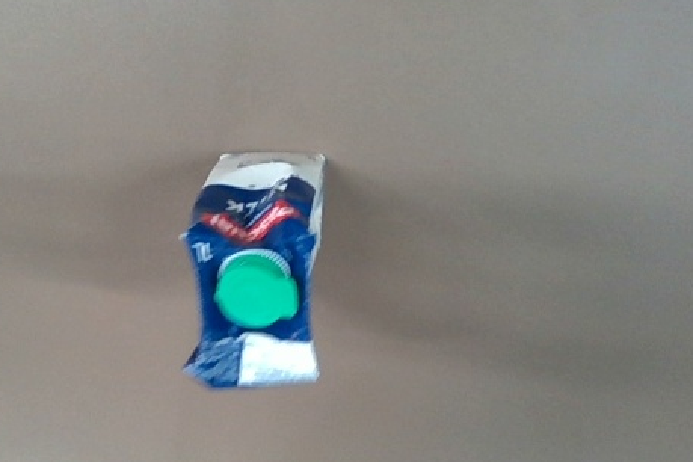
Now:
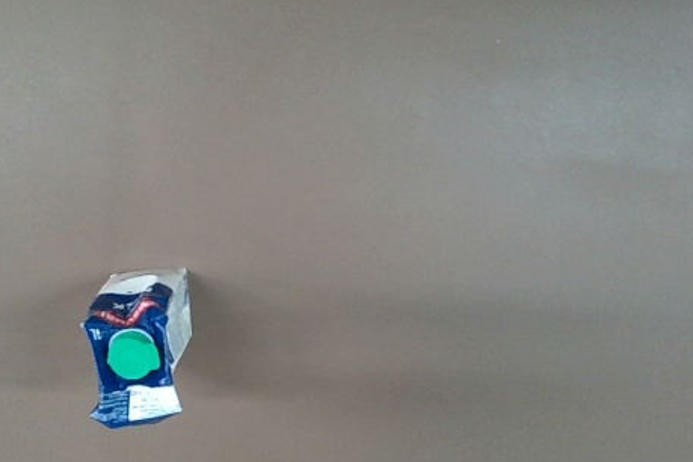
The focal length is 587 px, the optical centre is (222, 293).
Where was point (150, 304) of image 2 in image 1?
[287, 212]
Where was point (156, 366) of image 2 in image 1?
[290, 311]
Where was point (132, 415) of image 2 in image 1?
[243, 376]
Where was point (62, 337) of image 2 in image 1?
[152, 229]
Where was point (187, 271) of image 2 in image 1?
[326, 159]
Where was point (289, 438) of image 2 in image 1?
[426, 391]
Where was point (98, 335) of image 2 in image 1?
[207, 254]
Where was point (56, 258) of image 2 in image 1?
[151, 125]
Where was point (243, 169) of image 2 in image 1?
[433, 13]
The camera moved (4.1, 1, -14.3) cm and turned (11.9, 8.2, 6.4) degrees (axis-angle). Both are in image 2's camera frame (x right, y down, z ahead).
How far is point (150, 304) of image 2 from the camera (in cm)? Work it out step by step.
Match in image 1: (287, 212)
Lens distortion: small
With the camera's turn undone = (287, 212) rotated by (-11.9, -8.2, -6.4) degrees = (200, 333)
Parallax in x = 200 - 150 = 50 px
Pixels from centre = 200 - 222 = -22 px
Depth = (focal length × move right - pixels from centre × move ahead) / parallax = (587 × 4.1 - (-22) × (-14.3)) / 50 = (2406.7 - 314.6) / 50 = 2092.1 / 50 = 41.8 cm
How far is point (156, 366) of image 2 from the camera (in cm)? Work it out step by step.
Match in image 1: (290, 311)
Lens distortion: small
With the camera's turn undone = (290, 311) rotated by (-11.9, -8.2, -6.4) degrees = (215, 432)
Parallax in y = 432 - 366 = 66 px
Pixels from centre = 432 - 293 = 139 px
Depth = (focal length × move down - pixels from centre × move ahead) / parallax = (587 × 1 - 139 × (-14.3)) / 66 = (587 - (-1987.7)) / 66 = 2574.7 / 66 = 39.0 cm
